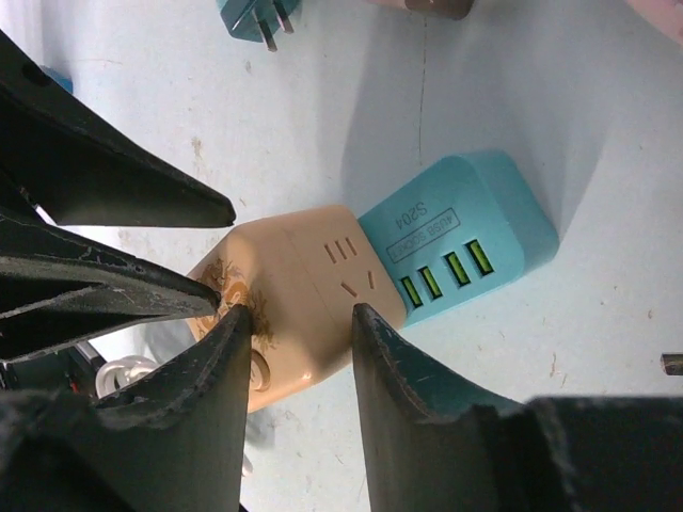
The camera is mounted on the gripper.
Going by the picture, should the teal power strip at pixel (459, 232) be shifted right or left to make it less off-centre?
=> Left.
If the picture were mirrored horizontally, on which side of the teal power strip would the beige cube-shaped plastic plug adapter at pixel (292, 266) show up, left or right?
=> Right.
